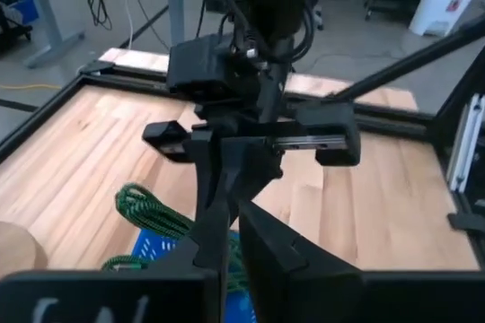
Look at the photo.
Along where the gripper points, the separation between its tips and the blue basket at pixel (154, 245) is 19.6cm.
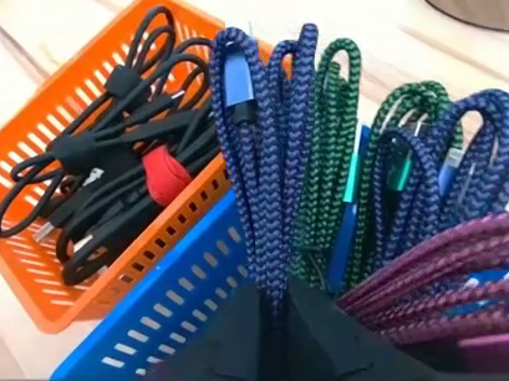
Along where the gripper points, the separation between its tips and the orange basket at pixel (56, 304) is 5.0cm.
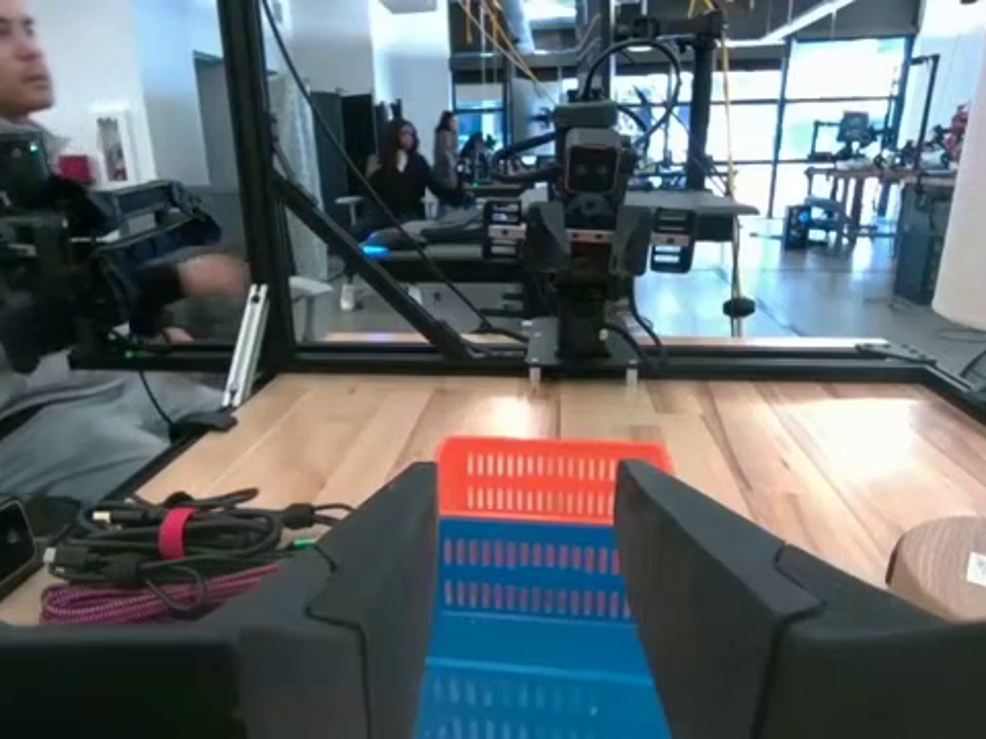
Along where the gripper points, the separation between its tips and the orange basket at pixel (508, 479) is 31.8cm.
